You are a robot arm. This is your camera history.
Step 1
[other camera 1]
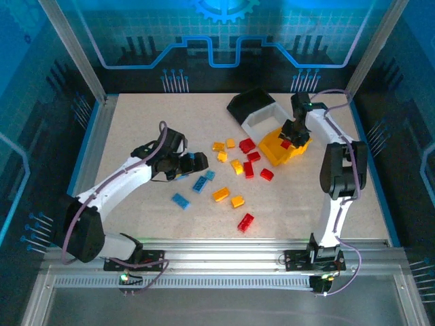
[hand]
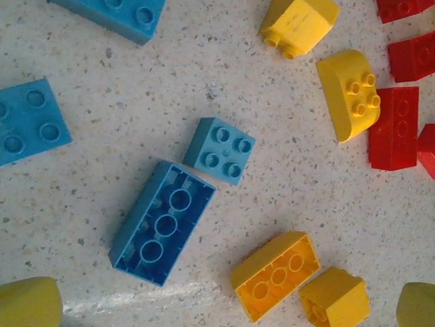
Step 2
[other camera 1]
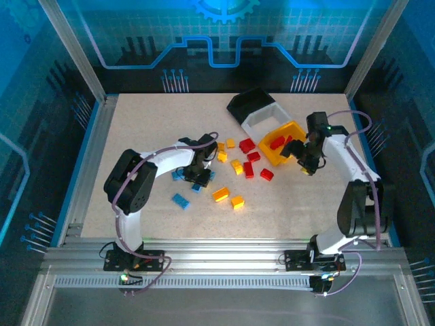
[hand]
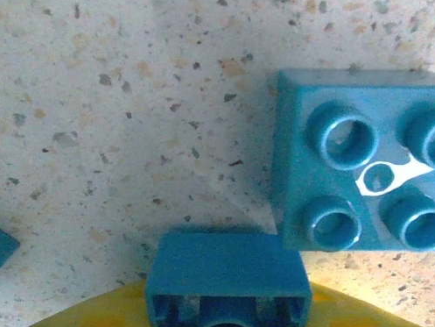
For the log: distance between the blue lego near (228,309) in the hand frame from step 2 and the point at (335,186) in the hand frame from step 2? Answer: 3.6 centimetres
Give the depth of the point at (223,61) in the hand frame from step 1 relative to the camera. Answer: Depth: 21.6 centimetres.
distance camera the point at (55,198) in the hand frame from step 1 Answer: 18.3 centimetres.
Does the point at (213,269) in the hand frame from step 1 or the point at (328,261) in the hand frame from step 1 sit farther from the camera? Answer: I'd go with the point at (328,261) in the hand frame from step 1.
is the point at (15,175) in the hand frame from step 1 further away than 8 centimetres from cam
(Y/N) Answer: Y.
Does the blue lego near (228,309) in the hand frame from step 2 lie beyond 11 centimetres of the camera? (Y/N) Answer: N.
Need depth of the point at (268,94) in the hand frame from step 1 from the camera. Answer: It's roughly 23.3 centimetres from the lens.
